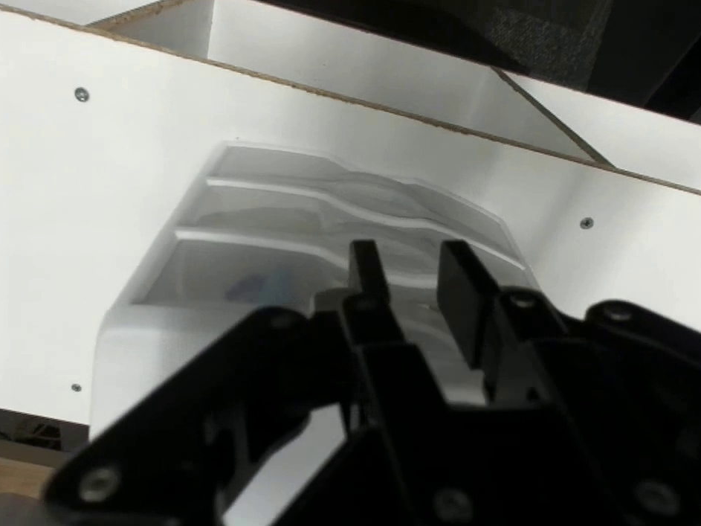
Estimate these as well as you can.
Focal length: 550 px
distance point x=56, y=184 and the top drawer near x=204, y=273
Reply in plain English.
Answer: That's roughly 183 mm.
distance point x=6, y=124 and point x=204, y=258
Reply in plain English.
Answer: That's roughly 187 mm.
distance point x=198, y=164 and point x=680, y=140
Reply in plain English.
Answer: That's roughly 546 mm.
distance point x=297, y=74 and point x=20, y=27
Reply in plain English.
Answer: That's roughly 326 mm.
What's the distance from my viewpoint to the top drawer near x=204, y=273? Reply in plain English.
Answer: The top drawer near x=204, y=273 sits about 185 mm away.
